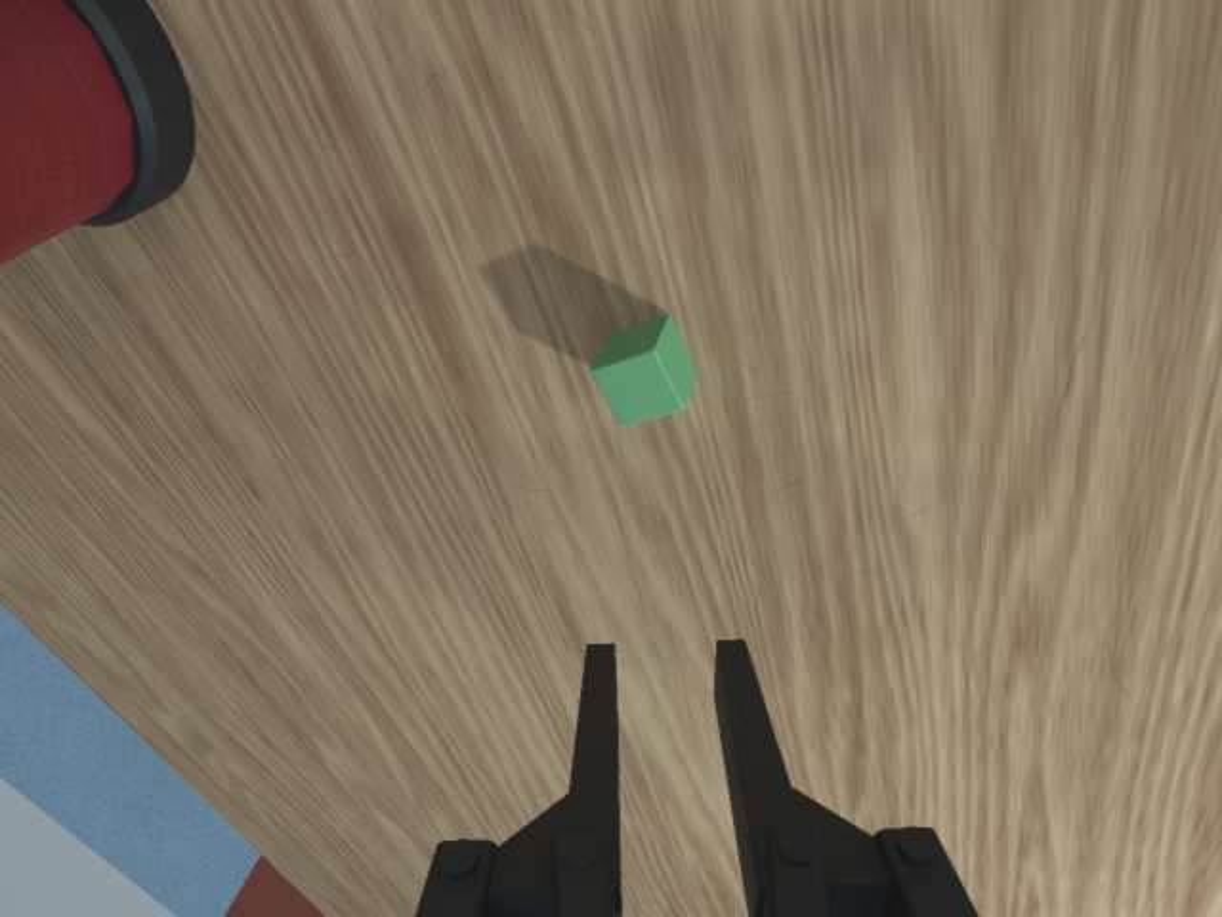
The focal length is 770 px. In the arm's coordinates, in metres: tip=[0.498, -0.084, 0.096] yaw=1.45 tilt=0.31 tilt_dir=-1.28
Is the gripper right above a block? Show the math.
Block: pixel (646, 371)
Where the gripper would land: (758, 314)
Gap right in the picture: about -0.030 m
Gap up in the picture: about -0.011 m
Picture right, in the arm's axes = (cos(yaw), sin(yaw)) = (cos(1.45), sin(1.45)) = (0.121, 0.993)
Picture up, in the arm's axes = (-sin(yaw), cos(yaw)) = (-0.993, 0.121)
Move = gap right * picture right + gap up * picture up = -0.030 * (0.121, 0.993) + (-0.011) * (-0.993, 0.121) = (0.007, -0.031) m
Target = tip + move = (0.498, -0.084) + (0.007, -0.031) = (0.505, -0.115) m
Length of the move = sqrt(0.007^2 + (-0.031)^2) = 0.032 m
Lined up (within 0.02 m)? 0.032 >= 0.02, so no
